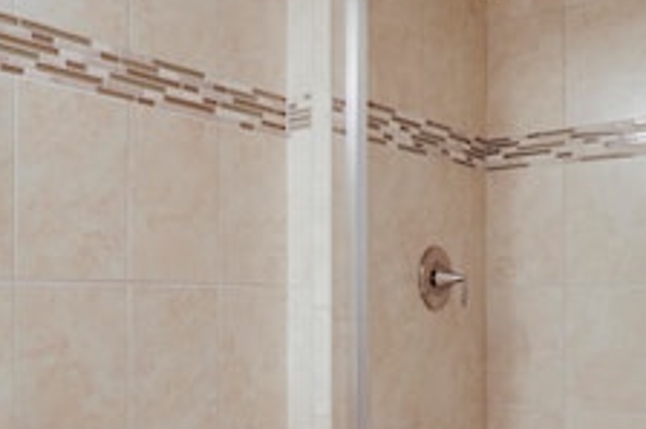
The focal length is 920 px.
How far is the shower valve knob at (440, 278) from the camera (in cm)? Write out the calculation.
Opposite edges: (433, 244), (433, 312)
Physical span ≈ 19.3 cm
Span in pixels = 312 − 244 = 68 px
Depth = focal length × physical span ÷ span in pixels = 920 × 19.3 ÷ 68 = 261.1 cm
